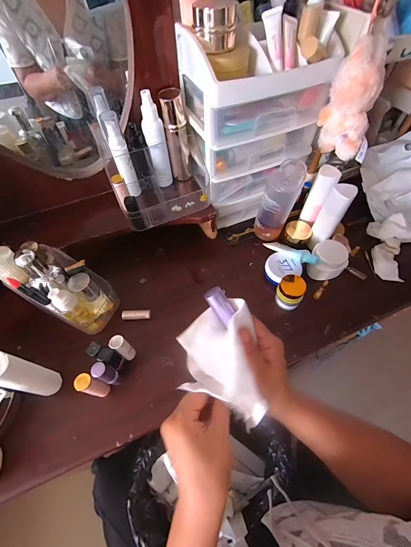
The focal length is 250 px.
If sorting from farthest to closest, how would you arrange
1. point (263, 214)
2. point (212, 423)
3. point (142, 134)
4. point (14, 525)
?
point (14, 525) > point (263, 214) > point (142, 134) > point (212, 423)

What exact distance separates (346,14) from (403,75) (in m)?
0.322

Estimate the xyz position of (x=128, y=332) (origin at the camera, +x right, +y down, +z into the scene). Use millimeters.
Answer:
(-144, 111, 466)

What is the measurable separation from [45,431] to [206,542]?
30.3 cm

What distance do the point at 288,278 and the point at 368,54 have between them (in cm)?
34.4

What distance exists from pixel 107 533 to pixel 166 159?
2.471 ft

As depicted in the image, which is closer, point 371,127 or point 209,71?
point 209,71

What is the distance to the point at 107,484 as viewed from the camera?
1.713 feet

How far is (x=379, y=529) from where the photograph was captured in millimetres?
204

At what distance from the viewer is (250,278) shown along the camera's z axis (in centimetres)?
52.8

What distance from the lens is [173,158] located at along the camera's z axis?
20.79 inches

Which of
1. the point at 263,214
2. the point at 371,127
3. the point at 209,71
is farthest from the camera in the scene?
the point at 371,127

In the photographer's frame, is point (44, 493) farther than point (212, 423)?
Yes

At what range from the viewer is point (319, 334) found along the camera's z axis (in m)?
0.460

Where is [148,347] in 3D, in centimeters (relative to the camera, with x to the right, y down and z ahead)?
(-10.4, 13.4, 44.6)

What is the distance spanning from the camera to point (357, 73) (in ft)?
1.184

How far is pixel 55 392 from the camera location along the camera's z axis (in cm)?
40.7

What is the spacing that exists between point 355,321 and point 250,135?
15.51 inches

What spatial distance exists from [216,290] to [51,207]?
44.6 cm

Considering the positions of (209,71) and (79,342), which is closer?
(209,71)

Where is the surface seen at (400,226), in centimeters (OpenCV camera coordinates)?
(39.9, -9.6, 50.7)

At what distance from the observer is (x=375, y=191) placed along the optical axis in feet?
1.767

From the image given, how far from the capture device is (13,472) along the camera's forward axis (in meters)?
0.357
